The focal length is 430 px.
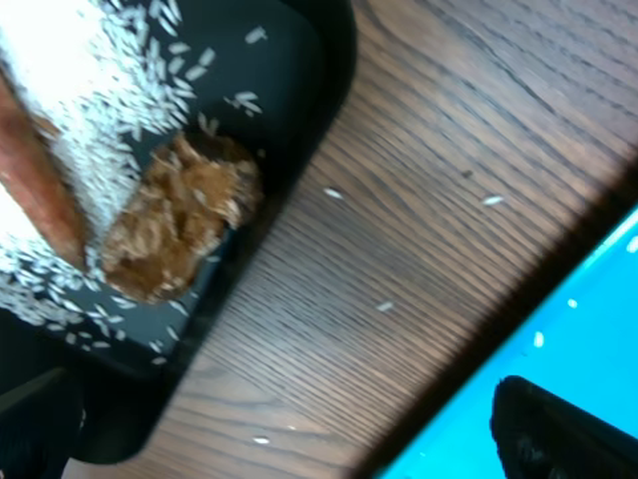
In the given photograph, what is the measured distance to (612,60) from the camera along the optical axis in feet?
0.458

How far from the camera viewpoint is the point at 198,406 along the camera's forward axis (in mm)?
200

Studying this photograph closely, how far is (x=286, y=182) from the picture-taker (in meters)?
0.155

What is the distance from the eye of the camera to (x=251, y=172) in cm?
13.8

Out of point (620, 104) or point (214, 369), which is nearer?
point (620, 104)

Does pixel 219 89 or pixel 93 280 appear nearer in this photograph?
pixel 219 89

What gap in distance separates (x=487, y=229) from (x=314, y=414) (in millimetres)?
111

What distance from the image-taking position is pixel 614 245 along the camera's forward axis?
148 mm

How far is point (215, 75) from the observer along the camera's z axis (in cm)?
14.3

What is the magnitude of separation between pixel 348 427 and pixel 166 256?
4.65 inches

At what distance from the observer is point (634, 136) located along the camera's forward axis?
0.147m

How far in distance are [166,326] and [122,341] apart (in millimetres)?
24

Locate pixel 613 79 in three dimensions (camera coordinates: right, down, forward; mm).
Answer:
(92, -50, 141)

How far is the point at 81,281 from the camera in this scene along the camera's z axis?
175 millimetres

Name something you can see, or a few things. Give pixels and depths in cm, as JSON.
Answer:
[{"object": "teal tray", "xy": [580, 359], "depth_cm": 17.5}]

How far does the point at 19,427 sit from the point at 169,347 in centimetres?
11.6

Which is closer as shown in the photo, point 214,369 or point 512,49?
point 512,49

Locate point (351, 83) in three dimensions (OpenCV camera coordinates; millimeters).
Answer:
(11, -52, 145)
